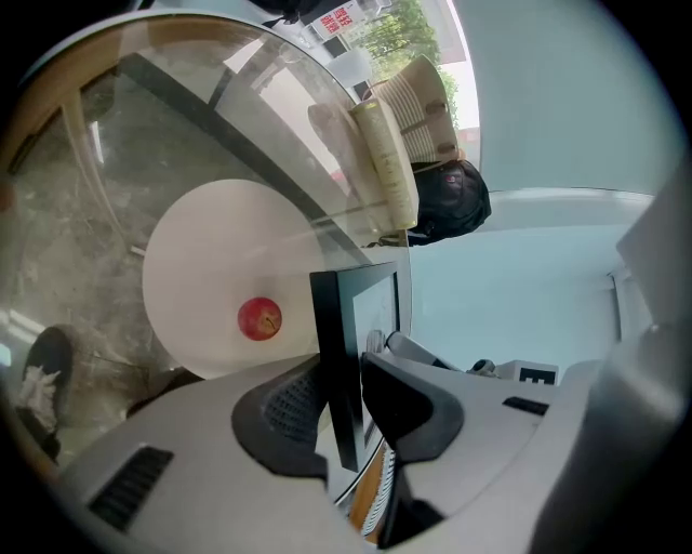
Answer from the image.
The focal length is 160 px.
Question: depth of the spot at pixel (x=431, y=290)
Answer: Maybe 147.5 centimeters.

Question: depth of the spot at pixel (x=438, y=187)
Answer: Maybe 47.8 centimeters.

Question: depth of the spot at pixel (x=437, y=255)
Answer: Maybe 95.1 centimeters.

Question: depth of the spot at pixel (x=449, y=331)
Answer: Maybe 146.4 centimeters.

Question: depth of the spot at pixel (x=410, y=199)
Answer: Maybe 27.3 centimeters.

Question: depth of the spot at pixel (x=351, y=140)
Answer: Maybe 22.6 centimeters.

